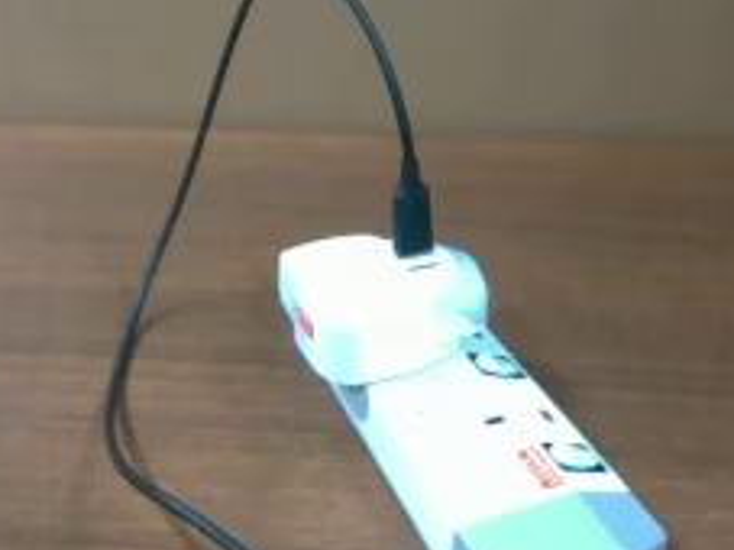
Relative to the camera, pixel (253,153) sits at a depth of sixty-one centimetres.
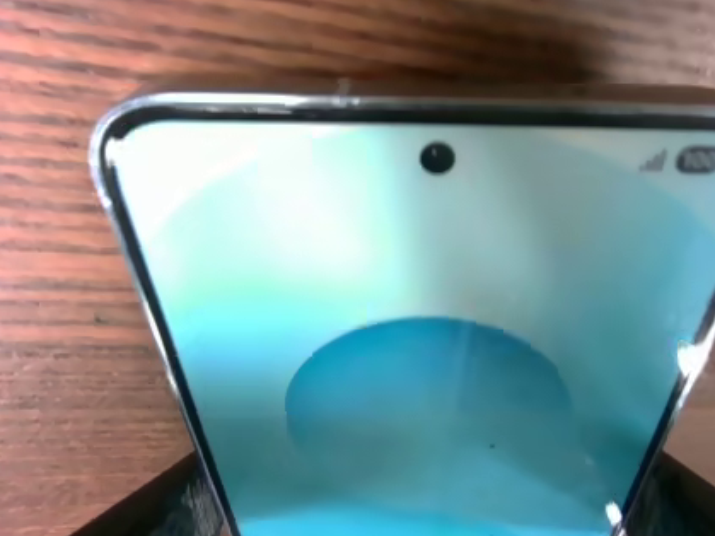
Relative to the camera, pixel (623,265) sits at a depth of six centimetres.
